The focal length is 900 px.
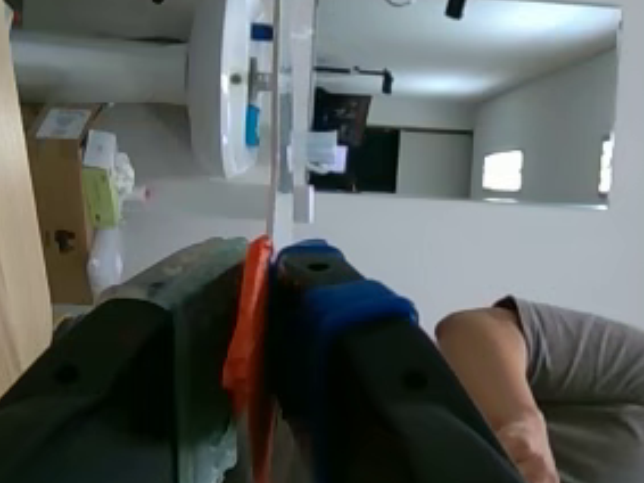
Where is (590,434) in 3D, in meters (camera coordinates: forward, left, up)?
(0.957, -0.292, -0.209)

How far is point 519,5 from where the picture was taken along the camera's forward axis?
2.458 meters

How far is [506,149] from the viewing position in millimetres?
2694

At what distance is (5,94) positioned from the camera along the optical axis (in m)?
0.533

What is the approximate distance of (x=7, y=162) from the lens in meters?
0.544

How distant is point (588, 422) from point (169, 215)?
1650 mm

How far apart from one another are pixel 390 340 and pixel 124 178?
2173 mm

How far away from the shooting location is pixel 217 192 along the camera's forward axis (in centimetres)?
241.2

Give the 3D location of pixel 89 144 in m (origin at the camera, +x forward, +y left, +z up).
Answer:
(2.140, 0.552, 0.230)

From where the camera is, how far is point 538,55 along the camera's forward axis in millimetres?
2689

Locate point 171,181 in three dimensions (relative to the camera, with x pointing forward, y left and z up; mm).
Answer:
(2424, 404, 162)

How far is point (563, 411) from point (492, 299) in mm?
1578

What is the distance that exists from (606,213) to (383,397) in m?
2.534

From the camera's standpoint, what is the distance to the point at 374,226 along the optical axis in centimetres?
253.8

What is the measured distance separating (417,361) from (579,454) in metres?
0.926

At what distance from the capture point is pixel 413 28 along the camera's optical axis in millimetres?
2639

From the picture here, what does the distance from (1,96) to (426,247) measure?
2.071m

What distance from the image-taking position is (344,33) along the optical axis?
2.663 meters
